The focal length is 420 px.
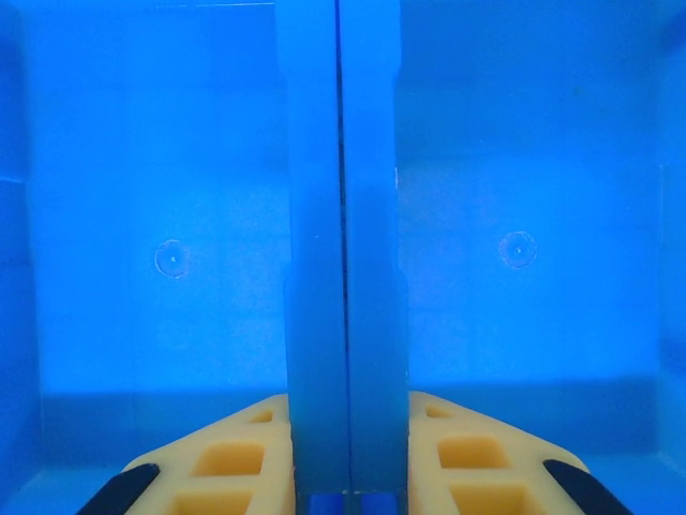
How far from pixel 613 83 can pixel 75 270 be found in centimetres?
22.8

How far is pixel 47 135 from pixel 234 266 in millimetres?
91

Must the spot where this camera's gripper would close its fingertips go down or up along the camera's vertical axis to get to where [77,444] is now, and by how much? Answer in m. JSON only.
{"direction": "down", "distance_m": 0.042}

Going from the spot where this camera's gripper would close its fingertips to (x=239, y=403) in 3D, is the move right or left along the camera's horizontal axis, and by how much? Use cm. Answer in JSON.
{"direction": "left", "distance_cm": 4.4}

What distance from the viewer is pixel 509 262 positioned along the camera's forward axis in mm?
167

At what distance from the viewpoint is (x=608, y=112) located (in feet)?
0.54

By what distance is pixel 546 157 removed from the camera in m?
0.17

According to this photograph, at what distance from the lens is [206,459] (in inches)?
2.55

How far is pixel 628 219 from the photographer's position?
0.546 feet

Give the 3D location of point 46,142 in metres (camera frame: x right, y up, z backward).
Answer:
(-0.118, 0.046, -0.165)

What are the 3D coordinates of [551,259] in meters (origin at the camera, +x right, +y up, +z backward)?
(0.083, 0.000, -0.166)

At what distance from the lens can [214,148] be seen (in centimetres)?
16.3

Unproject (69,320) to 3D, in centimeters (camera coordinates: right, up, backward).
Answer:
(-11.2, -2.5, -16.8)

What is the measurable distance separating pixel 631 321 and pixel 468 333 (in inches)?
2.65

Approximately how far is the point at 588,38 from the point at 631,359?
0.13m

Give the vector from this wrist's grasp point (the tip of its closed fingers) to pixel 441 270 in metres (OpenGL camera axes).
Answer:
(0.037, 0.030, -0.073)

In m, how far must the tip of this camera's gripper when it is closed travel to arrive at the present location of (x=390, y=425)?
0.02

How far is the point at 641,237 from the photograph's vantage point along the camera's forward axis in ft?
0.55

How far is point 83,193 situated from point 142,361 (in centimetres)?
7.1

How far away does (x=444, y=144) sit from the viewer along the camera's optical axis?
0.16 meters

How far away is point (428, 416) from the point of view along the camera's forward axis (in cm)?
7.8

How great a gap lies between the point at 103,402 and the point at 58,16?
0.15 m
